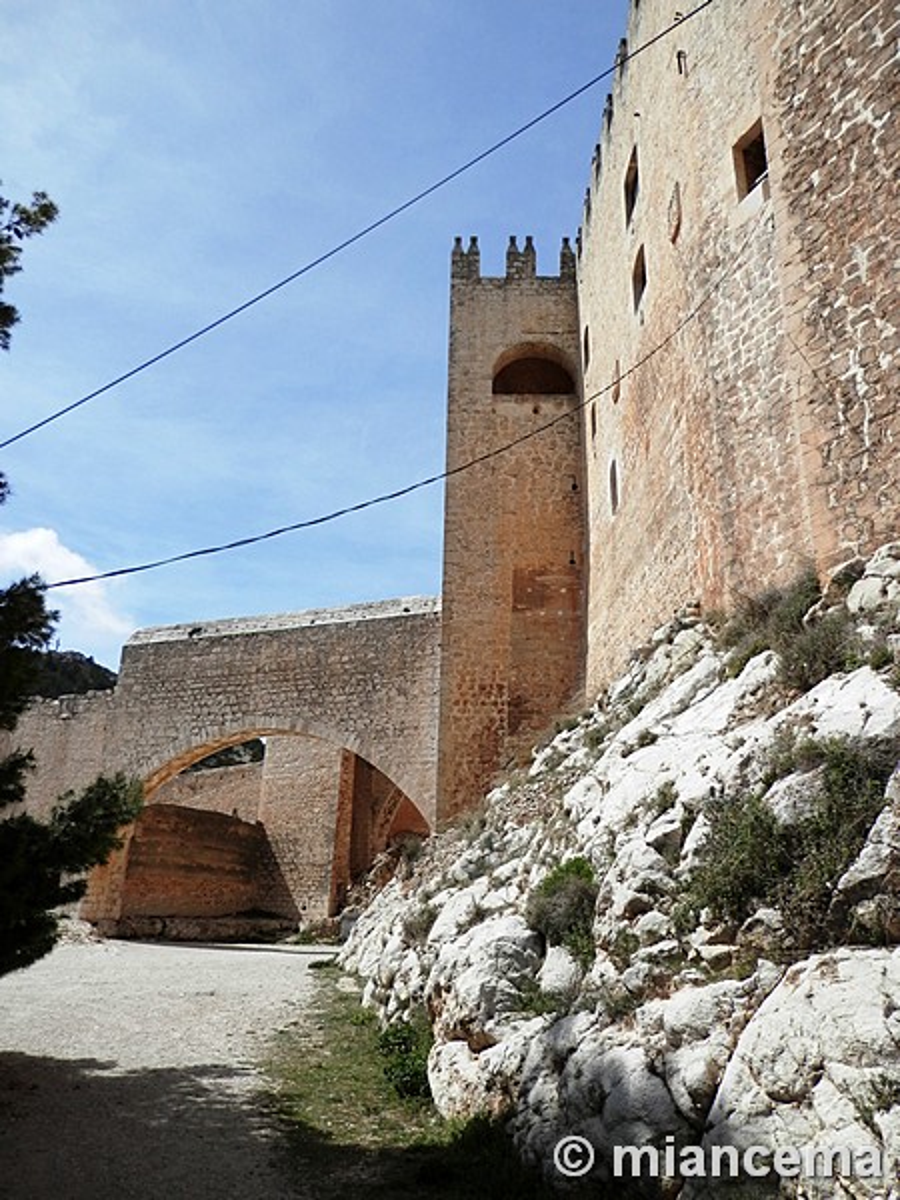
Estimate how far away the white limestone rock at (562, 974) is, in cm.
539.1
